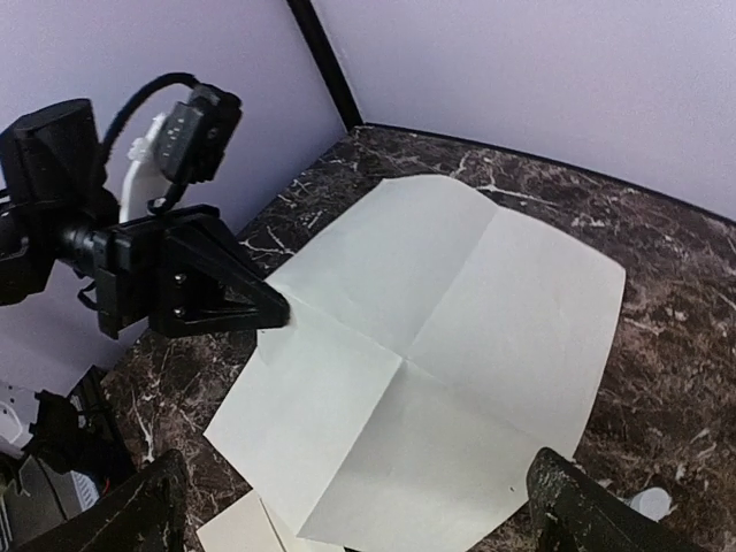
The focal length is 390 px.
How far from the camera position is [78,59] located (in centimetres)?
41.3

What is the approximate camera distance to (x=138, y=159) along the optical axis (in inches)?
7.36

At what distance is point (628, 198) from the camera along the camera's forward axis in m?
0.431

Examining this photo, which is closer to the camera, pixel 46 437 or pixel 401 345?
pixel 401 345

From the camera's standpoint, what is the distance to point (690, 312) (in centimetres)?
31.5

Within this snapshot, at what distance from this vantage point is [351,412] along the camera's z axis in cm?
18.6

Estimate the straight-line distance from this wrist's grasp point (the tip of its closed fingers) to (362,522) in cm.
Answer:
12.8

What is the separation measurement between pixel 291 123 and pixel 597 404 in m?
0.683

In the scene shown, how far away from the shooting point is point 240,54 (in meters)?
0.597

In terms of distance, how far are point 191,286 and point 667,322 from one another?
1.420 feet

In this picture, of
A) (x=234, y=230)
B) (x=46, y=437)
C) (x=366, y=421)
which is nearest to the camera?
(x=366, y=421)

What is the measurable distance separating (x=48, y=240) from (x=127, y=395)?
1.274ft

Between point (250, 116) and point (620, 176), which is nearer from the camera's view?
point (620, 176)

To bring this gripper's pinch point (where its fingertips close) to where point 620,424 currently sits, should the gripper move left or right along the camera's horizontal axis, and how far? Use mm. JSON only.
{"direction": "right", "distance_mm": 239}

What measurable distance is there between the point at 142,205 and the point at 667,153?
57.4cm

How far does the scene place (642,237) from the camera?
15.35 inches

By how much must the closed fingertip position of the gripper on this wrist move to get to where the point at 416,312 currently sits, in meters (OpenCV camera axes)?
(0.029, -0.035, 0.099)

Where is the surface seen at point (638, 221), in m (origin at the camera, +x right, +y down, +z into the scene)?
(0.353, -0.070, 0.405)

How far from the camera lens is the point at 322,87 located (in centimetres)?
74.3

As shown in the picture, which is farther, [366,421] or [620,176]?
[620,176]

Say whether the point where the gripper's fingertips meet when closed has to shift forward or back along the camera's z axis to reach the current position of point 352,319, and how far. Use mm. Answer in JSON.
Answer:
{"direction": "forward", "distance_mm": 97}

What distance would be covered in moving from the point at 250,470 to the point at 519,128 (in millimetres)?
576

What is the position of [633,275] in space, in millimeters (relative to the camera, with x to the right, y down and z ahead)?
(309, -2, 369)

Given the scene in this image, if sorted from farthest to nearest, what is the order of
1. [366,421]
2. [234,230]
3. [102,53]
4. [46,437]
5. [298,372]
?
[234,230] → [102,53] → [46,437] → [298,372] → [366,421]

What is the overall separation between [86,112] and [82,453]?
0.431 metres

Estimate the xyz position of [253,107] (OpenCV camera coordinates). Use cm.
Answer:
(-18.8, -30.6, 65.3)

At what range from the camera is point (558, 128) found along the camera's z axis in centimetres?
49.5
